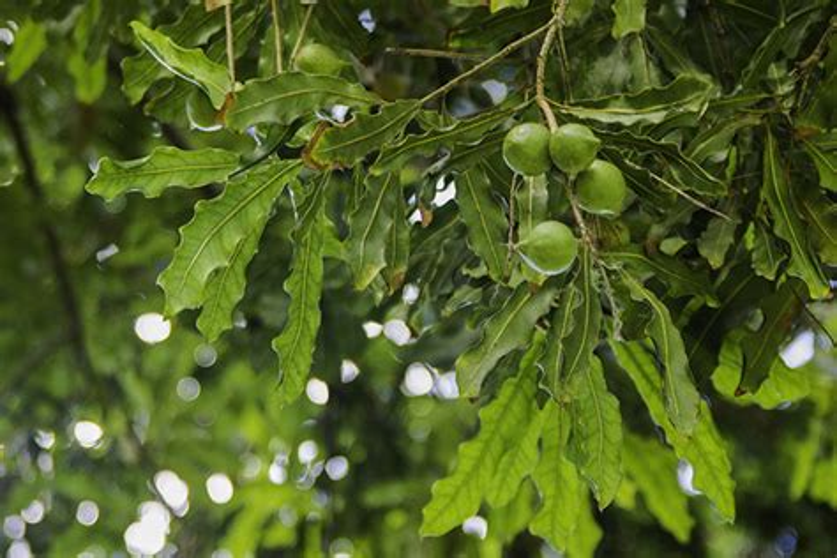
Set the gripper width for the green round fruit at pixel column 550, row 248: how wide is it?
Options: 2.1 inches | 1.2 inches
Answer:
1.2 inches
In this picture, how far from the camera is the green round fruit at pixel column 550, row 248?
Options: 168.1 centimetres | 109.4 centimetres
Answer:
109.4 centimetres
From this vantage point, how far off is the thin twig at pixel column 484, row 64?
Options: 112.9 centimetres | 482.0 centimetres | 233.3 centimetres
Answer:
112.9 centimetres
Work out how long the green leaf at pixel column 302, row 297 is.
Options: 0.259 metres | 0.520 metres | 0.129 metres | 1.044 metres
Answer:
0.129 metres
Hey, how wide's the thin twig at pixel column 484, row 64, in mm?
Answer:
3 millimetres.
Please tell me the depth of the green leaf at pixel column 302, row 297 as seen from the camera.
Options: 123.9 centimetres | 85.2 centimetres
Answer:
123.9 centimetres
